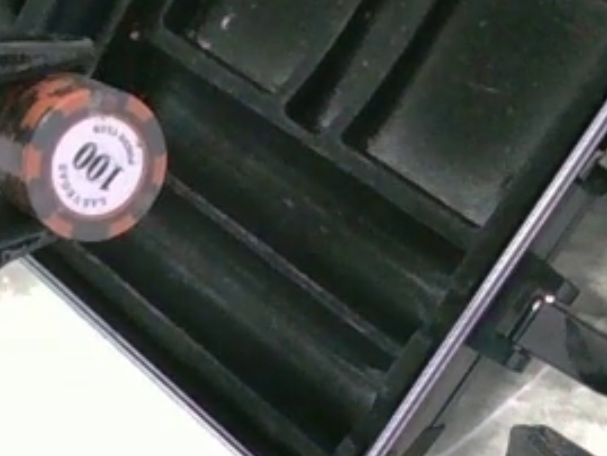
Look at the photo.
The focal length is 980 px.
Q1. how far away is the point at (156, 274) from the camera in this shot
A1. Approx. 41.5 cm

Q2. Tell me how far it is between the point at (544, 188) and the point at (23, 292).
A2. Approx. 26.4 cm

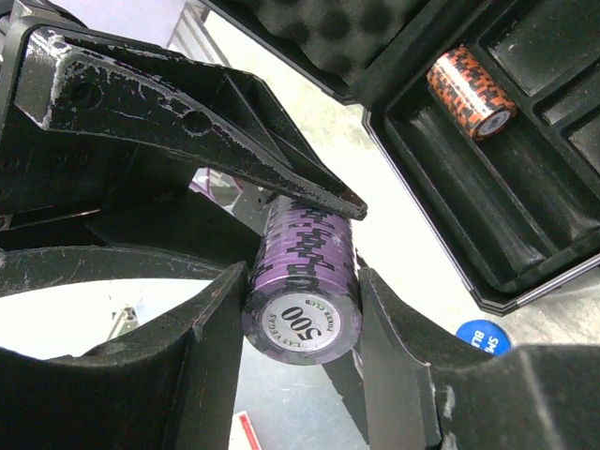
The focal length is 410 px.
Q3. how far away is the point at (516, 330) from the camera in this shot
A3. Approx. 32.6 cm

Q4. Tell me how far it is between the point at (61, 402) and the point at (307, 63).
A4. Approx. 35.7 cm

